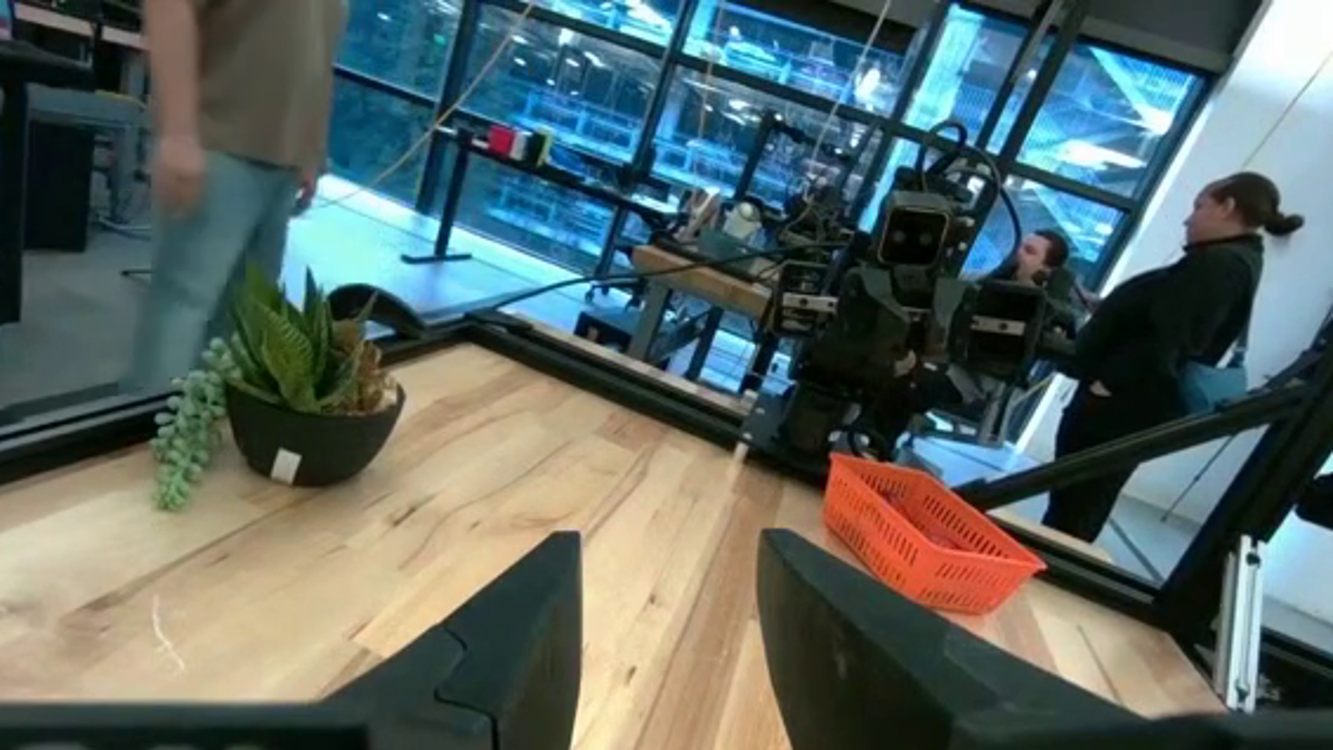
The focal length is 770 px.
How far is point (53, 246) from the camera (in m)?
2.974
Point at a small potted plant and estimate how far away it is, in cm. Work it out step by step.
Position in the image: (303, 390)
Edges: (253, 269), (286, 481)
Span in the image = √((286 − 253)² + (481 − 269)²) = 215 px
Actual span ≈ 12.0 cm
Depth = focal length × actual span / span in the image = 770 × 12.0 / 215 = 43.0 cm
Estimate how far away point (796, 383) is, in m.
0.750
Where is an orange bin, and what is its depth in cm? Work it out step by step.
Position in the image: (930, 545)
Edges: (831, 470), (1002, 600)
Span in the image = √((1002 − 831)² + (600 − 470)²) = 215 px
Actual span ≈ 15.9 cm
Depth = focal length × actual span / span in the image = 770 × 15.9 / 215 = 56.9 cm
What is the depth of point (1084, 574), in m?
0.700
